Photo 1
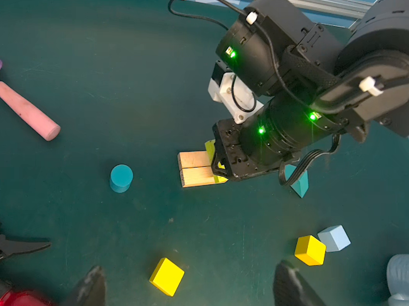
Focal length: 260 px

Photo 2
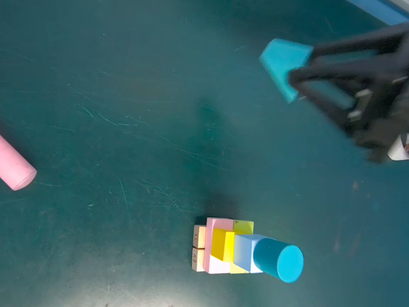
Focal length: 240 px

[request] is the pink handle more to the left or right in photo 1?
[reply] left
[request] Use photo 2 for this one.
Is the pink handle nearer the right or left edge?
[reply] left
